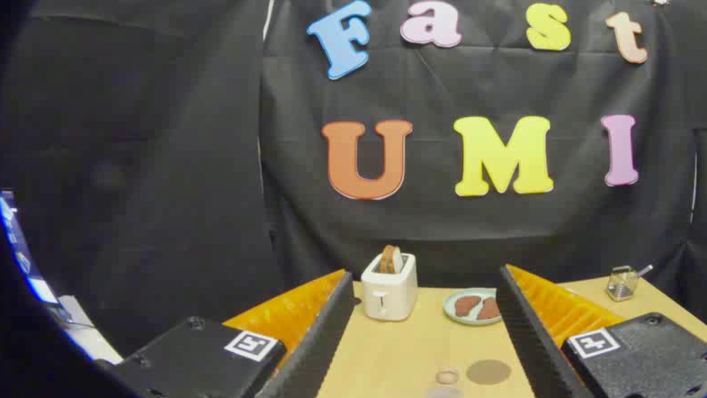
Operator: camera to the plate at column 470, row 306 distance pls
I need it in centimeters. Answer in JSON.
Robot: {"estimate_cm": 78.7}
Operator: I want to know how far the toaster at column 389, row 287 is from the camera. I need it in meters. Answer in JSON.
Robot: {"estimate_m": 0.743}
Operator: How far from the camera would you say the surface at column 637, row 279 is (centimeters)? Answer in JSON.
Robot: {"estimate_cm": 56.0}
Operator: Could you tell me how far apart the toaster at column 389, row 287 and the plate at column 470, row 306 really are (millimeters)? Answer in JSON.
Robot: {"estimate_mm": 276}
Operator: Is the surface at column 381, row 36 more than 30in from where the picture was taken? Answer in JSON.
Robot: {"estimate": true}
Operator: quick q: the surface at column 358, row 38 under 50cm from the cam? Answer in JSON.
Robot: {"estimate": false}
